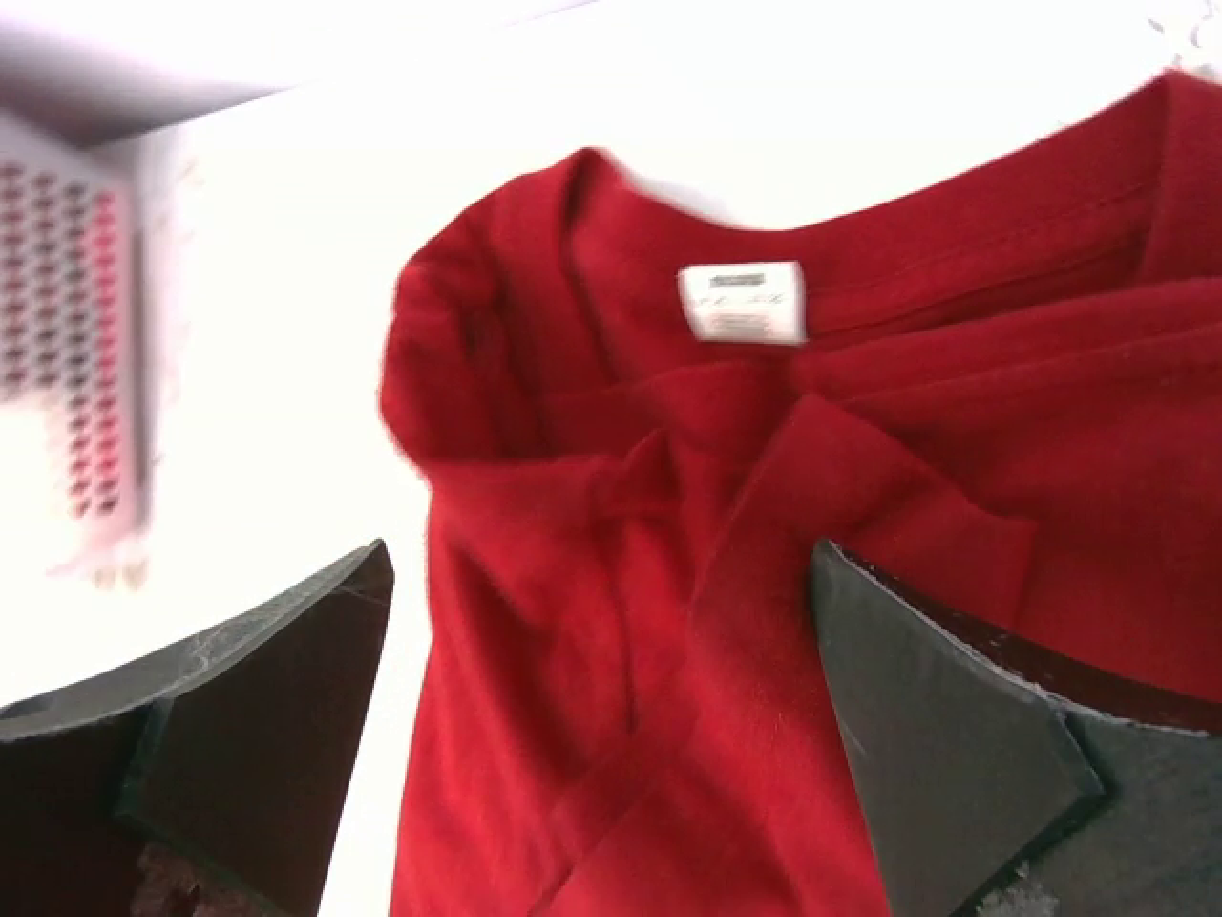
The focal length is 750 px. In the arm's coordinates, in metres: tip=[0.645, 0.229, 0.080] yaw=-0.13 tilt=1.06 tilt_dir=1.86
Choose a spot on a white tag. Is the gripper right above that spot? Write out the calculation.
White tag: at (749, 304)
Spot straight below the gripper: (694, 553)
Offset right in the image: about 0.013 m
Offset up in the image: about 0.059 m
Image right, in the arm's axes = (cos(yaw), sin(yaw)) = (cos(-0.13), sin(-0.13)) = (0.992, -0.130)
Image up, in the arm's axes = (-sin(yaw), cos(yaw)) = (0.130, 0.992)
Move = offset right * image right + offset up * image up = 0.013 * (0.992, -0.130) + 0.059 * (0.130, 0.992) = (0.021, 0.057) m
Goal = tip + move = (0.645, 0.229) + (0.021, 0.057) = (0.666, 0.286) m
Distance to move = sqrt(0.021^2 + 0.057^2) = 0.061 m
Lined up (within 0.02 m)? 0.061 >= 0.02, so no
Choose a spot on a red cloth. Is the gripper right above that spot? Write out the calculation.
Red cloth: at (995, 419)
Spot straight below the gripper: (694, 553)
Offset right in the image: about 0.066 m
Offset up in the image: about 0.029 m
Image right, in the arm's axes = (cos(yaw), sin(yaw)) = (cos(-0.13), sin(-0.13)) = (0.992, -0.130)
Image up, in the arm's axes = (-sin(yaw), cos(yaw)) = (0.130, 0.992)
Move = offset right * image right + offset up * image up = 0.066 * (0.992, -0.130) + 0.029 * (0.130, 0.992) = (0.069, 0.020) m
Goal = tip + move = (0.645, 0.229) + (0.069, 0.020) = (0.714, 0.249) m
Distance to move = sqrt(0.069^2 + 0.020^2) = 0.072 m
Lined up (within 0.02 m)? 0.072 >= 0.02, so no
